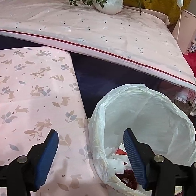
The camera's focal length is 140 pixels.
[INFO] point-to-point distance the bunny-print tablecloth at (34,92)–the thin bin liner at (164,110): 0.317 m
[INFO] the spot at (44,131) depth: 0.234 m
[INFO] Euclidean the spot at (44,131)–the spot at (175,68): 0.412 m
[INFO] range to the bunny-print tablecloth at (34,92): 0.284 m
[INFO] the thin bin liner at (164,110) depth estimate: 0.344 m
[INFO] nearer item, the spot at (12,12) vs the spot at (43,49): the spot at (43,49)
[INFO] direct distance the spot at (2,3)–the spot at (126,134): 1.080 m
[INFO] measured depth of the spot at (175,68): 0.404 m
